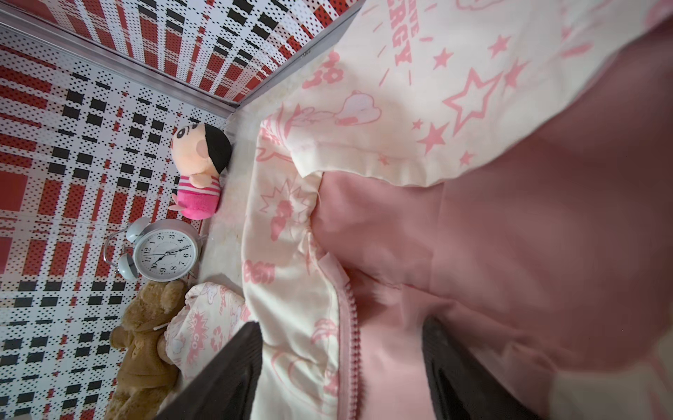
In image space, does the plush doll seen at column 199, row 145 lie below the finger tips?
no

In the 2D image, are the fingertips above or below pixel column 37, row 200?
below

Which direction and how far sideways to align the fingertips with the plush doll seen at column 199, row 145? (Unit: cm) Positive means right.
-25.4

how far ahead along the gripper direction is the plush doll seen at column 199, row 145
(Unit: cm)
36.5

